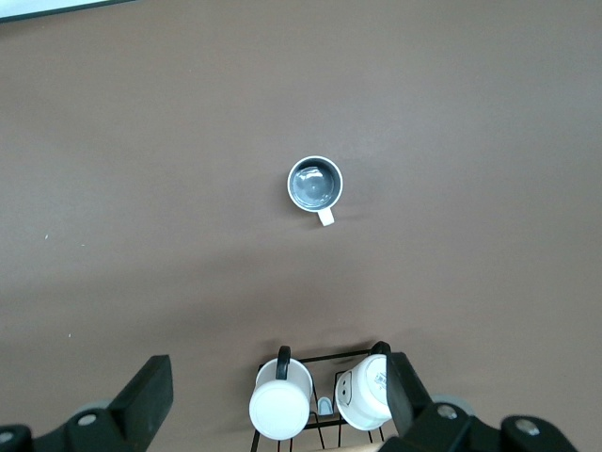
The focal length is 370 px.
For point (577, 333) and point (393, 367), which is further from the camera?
point (577, 333)

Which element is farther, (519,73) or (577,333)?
(577,333)

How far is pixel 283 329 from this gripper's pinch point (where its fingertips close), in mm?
512

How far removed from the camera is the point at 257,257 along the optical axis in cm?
64.7

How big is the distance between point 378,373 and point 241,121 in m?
0.455

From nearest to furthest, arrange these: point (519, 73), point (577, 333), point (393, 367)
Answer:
point (393, 367), point (519, 73), point (577, 333)

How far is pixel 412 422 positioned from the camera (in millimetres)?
112

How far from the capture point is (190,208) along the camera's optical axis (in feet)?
2.098

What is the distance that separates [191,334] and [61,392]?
277mm

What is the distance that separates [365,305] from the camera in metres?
0.653

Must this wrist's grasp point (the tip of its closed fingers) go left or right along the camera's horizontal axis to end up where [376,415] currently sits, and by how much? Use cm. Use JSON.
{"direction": "right", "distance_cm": 11.3}

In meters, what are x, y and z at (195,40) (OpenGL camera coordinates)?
(-0.182, 0.314, -0.609)

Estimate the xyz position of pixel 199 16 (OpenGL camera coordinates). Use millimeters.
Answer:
(-173, 353, -605)

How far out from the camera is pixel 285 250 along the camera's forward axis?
645 mm

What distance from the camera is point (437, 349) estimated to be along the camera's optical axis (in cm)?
65.9

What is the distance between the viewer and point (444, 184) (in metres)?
0.628

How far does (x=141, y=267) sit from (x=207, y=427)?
1.071 feet

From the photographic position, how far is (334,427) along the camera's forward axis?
2.182ft

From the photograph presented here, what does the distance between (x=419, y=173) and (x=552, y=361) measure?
42.4 cm

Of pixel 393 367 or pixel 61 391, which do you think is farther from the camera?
pixel 61 391

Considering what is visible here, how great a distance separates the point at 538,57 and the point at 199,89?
1.877 ft

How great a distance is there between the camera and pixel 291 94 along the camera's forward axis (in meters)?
0.616

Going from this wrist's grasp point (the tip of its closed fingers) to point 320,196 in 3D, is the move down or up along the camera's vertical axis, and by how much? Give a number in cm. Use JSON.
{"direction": "up", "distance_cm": 11.3}

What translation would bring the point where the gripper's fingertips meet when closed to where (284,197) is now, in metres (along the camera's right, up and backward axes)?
(-0.022, 0.112, -0.471)

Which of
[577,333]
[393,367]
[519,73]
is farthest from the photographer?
[577,333]

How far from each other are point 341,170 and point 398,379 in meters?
0.524

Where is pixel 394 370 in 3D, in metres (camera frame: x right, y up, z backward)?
(0.034, -0.053, -0.134)
